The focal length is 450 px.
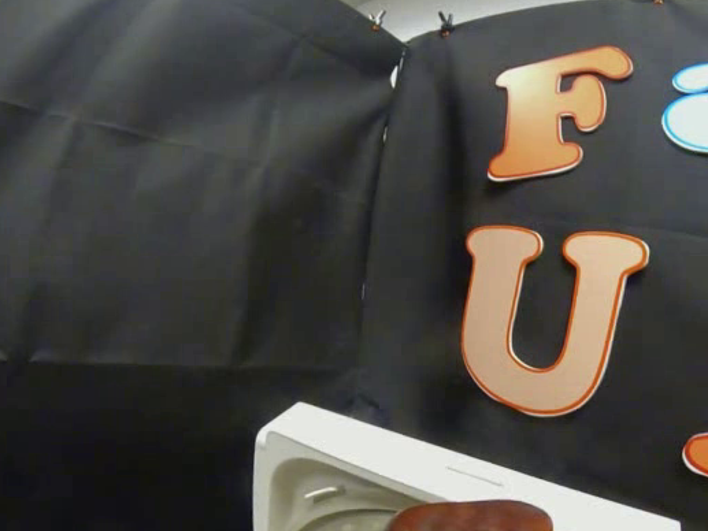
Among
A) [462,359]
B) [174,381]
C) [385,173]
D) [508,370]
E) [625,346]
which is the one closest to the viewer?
[625,346]

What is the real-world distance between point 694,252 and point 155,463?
98.3 cm

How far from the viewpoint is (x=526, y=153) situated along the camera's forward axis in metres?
0.645

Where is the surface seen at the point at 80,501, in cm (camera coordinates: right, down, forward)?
(-58.5, 48.5, 64.2)

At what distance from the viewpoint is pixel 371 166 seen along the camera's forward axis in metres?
0.951

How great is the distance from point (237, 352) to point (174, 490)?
0.368m

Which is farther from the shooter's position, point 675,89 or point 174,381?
point 174,381

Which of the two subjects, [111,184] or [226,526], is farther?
[226,526]

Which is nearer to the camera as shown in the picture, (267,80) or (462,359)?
(462,359)

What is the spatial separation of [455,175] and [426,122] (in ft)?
0.589

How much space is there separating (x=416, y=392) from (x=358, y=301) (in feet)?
0.870

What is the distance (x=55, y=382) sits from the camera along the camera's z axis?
0.646 meters

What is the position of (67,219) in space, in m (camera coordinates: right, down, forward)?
(-0.498, -0.124, 0.652)

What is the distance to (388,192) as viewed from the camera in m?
0.906

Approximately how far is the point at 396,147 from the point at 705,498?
88.9 centimetres

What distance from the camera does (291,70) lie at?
32.26 inches

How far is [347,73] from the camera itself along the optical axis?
2.949 ft

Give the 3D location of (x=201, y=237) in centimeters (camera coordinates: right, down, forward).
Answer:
(-27.6, -6.8, 77.3)

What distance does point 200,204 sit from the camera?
0.772 meters

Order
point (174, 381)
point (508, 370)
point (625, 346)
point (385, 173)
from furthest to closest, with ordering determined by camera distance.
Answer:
point (385, 173) → point (174, 381) → point (508, 370) → point (625, 346)

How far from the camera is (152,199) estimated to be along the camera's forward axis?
734 millimetres

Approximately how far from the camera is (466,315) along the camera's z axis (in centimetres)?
66.6
